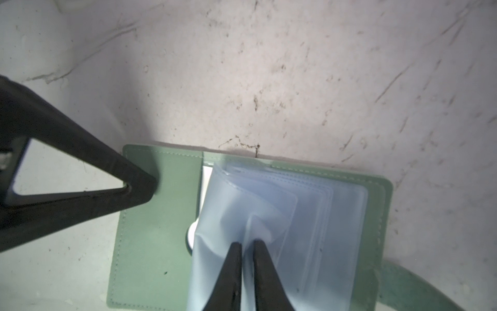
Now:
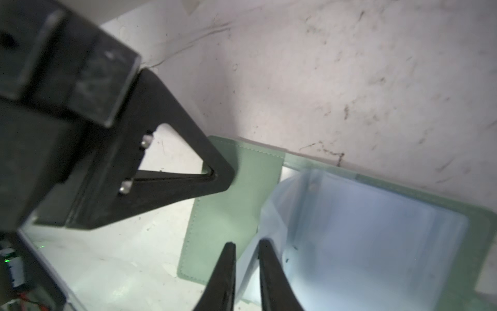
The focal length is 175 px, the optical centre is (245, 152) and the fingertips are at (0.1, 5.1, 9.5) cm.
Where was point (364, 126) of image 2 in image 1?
[273, 115]
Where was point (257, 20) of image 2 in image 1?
[161, 17]
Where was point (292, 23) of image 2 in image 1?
[194, 18]
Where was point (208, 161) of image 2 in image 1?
[114, 172]
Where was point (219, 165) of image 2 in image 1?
[130, 175]
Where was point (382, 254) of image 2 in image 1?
[303, 240]
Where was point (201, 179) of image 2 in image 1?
[111, 193]
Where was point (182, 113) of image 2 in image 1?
[49, 124]
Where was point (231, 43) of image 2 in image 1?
[138, 43]
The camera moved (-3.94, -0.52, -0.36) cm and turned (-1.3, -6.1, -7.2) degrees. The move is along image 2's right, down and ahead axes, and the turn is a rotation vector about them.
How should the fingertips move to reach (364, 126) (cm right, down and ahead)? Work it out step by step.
Match in image 1: (273, 115)
Lens distortion: small
Without the rotation = (273, 115) rotated by (1.3, 6.1, 7.2) degrees = (298, 115)
Disparity in x = 298 - 364 = -66 px
Pixels from centre = 298 - 245 = 53 px
Depth = (focal length · move right - pixels from centre · move ahead) / disparity = (175 · (-3.94) - 53 · (-0.36)) / (-66) = (-689.5 - (-19.08)) / (-66) = -670.42 / (-66) = 10.2 cm
Right of the camera = (x - centre x) · depth / focal length = (364 - 245) · 10.2 / 175 = 6.9 cm
Down from the camera = (y - centre y) · depth / focal length = (126 - 152) · 10.2 / 175 = -1.5 cm
Offset = (right, down, depth) - fingertips = (6.9, -1.5, 10.2) - (0.1, 5.1, 9.5) = (6.8, -6.6, 0.7) cm
Between the fingers? no
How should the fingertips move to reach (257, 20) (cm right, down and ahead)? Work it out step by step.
Match in image 1: (161, 17)
Lens distortion: small
Without the rotation = (161, 17) rotated by (1.3, 6.1, 7.2) degrees = (199, 8)
Disparity in x = 199 - 257 = -58 px
Pixels from centre = 199 - 245 = -46 px
Depth = (focal length · move right - pixels from centre · move ahead) / disparity = (175 · (-3.94) - (-46) · (-0.36)) / (-58) = (-689.5 - 16.56) / (-58) = -706.06 / (-58) = 12.2 cm
Right of the camera ≈ 0.9 cm
Down from the camera ≈ -8.6 cm
Offset = (right, down, depth) - fingertips = (0.9, -8.6, 12.2) - (0.1, 5.1, 9.5) = (0.8, -13.7, 2.7) cm
Between the fingers? no
